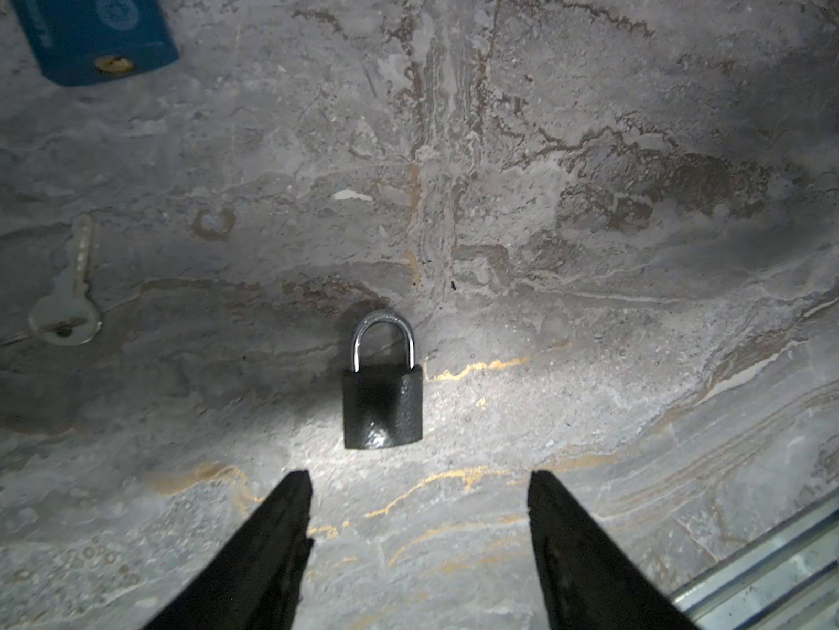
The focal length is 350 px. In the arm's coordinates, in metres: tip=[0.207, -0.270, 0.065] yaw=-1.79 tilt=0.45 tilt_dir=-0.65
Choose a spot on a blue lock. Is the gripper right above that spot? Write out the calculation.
Blue lock: pixel (90, 38)
Where the gripper would land: (396, 427)
Gap right in the picture ≈ -0.092 m
Gap up in the picture ≈ 0.121 m
Picture right, in the arm's axes = (cos(yaw), sin(yaw)) = (cos(-1.79), sin(-1.79)) = (-0.217, -0.976)
Picture up, in the arm's axes = (-sin(yaw), cos(yaw)) = (0.976, -0.217)
Move = gap right · picture right + gap up · picture up = -0.092 · (-0.217, -0.976) + 0.121 · (0.976, -0.217) = (0.138, 0.064) m
Target = tip + move = (0.207, -0.270) + (0.138, 0.064) = (0.345, -0.206) m
Distance to move = √(0.138² + 0.064²) = 0.152 m
Lined up (within 0.02 m)? 0.152 ≥ 0.02, so no
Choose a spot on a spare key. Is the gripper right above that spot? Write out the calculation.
Spare key: pixel (67, 316)
Where the gripper would land: (396, 427)
Gap right in the picture ≈ -0.112 m
Gap up in the picture ≈ 0.043 m
Picture right, in the arm's axes = (cos(yaw), sin(yaw)) = (cos(-1.79), sin(-1.79)) = (-0.217, -0.976)
Picture up, in the arm's axes = (-sin(yaw), cos(yaw)) = (0.976, -0.217)
Move = gap right · picture right + gap up · picture up = -0.112 · (-0.217, -0.976) + 0.043 · (0.976, -0.217) = (0.066, 0.100) m
Target = tip + move = (0.207, -0.270) + (0.066, 0.100) = (0.273, -0.170) m
Distance to move = √(0.066² + 0.100²) = 0.120 m
Lined up (within 0.02 m)? 0.120 ≥ 0.02, so no
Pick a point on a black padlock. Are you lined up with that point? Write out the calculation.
Black padlock: pixel (382, 405)
Where the gripper would land: (396, 427)
Gap right in the picture ≈ -0.006 m
Gap up in the picture ≈ 0.009 m
Picture right, in the arm's axes = (cos(yaw), sin(yaw)) = (cos(-1.79), sin(-1.79)) = (-0.217, -0.976)
Picture up, in the arm's axes = (-sin(yaw), cos(yaw)) = (0.976, -0.217)
Move = gap right · picture right + gap up · picture up = -0.006 · (-0.217, -0.976) + 0.009 · (0.976, -0.217) = (0.010, 0.004) m
Target = tip + move = (0.207, -0.270) + (0.010, 0.004) = (0.217, -0.266) m
Distance to move = √(0.010² + 0.004²) = 0.011 m
Lined up (within 0.02 m)? 0.011 < 0.02, so yes
